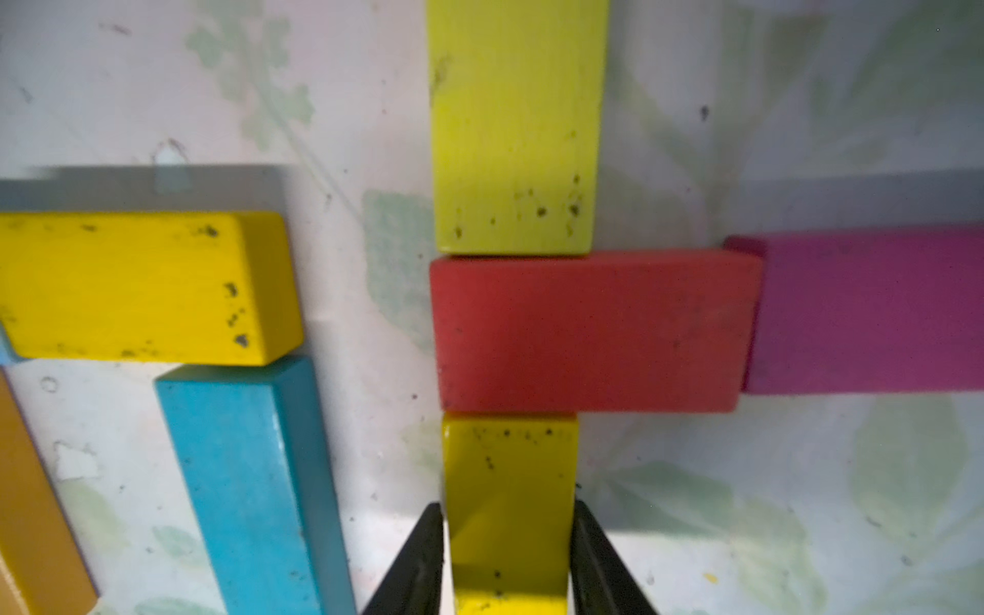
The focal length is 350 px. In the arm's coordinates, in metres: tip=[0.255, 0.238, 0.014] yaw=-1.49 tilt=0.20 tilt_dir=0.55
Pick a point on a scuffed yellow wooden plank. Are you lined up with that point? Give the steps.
Scuffed yellow wooden plank: pixel (508, 468)
Where the gripper would land: (495, 511)
Gap right in the picture ≈ 0.004 m
Gap up in the picture ≈ 0.024 m
Picture right, in the arm's axes = (cos(yaw), sin(yaw)) = (cos(-1.49), sin(-1.49)) = (0.081, -0.997)
Picture up, in the arm's axes = (-sin(yaw), cos(yaw)) = (0.997, 0.081)
Move = gap right · picture right + gap up · picture up = 0.004 · (0.081, -0.997) + 0.024 · (0.997, 0.081) = (0.024, -0.002) m
Goal = tip + move = (0.255, 0.238) + (0.024, -0.002) = (0.279, 0.236) m
Distance to move = √(0.024² + (-0.002)²) = 0.024 m
Lined up (within 0.02 m)? 0.024 ≥ 0.02, so no
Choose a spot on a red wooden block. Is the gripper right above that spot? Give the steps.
Red wooden block: pixel (591, 333)
Where the gripper would land: (495, 511)
Gap right in the picture ≈ 0.019 m
Gap up in the picture ≈ 0.054 m
Picture right, in the arm's axes = (cos(yaw), sin(yaw)) = (cos(-1.49), sin(-1.49)) = (0.081, -0.997)
Picture up, in the arm's axes = (-sin(yaw), cos(yaw)) = (0.997, 0.081)
Move = gap right · picture right + gap up · picture up = 0.019 · (0.081, -0.997) + 0.054 · (0.997, 0.081) = (0.055, -0.015) m
Goal = tip + move = (0.255, 0.238) + (0.055, -0.015) = (0.310, 0.223) m
Distance to move = √(0.055² + (-0.015)²) = 0.057 m
Lined up (within 0.02 m)? 0.057 ≥ 0.02, so no
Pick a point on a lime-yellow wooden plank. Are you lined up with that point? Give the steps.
Lime-yellow wooden plank: pixel (514, 123)
Where the gripper would land: (495, 511)
Gap right in the picture ≈ 0.004 m
Gap up in the picture ≈ 0.088 m
Picture right, in the arm's axes = (cos(yaw), sin(yaw)) = (cos(-1.49), sin(-1.49)) = (0.081, -0.997)
Picture up, in the arm's axes = (-sin(yaw), cos(yaw)) = (0.997, 0.081)
Move = gap right · picture right + gap up · picture up = 0.004 · (0.081, -0.997) + 0.088 · (0.997, 0.081) = (0.088, 0.003) m
Goal = tip + move = (0.255, 0.238) + (0.088, 0.003) = (0.343, 0.241) m
Distance to move = √(0.088² + 0.003²) = 0.088 m
Lined up (within 0.02 m)? 0.088 ≥ 0.02, so no
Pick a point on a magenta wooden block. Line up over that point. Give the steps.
Magenta wooden block: pixel (867, 311)
Where the gripper would land: (495, 511)
Gap right in the picture ≈ 0.068 m
Gap up in the picture ≈ 0.060 m
Picture right, in the arm's axes = (cos(yaw), sin(yaw)) = (cos(-1.49), sin(-1.49)) = (0.081, -0.997)
Picture up, in the arm's axes = (-sin(yaw), cos(yaw)) = (0.997, 0.081)
Move = gap right · picture right + gap up · picture up = 0.068 · (0.081, -0.997) + 0.060 · (0.997, 0.081) = (0.065, -0.063) m
Goal = tip + move = (0.255, 0.238) + (0.065, -0.063) = (0.320, 0.175) m
Distance to move = √(0.065² + (-0.063)²) = 0.091 m
Lined up before moving (within 0.02 m)? 0.091 ≥ 0.02, so no
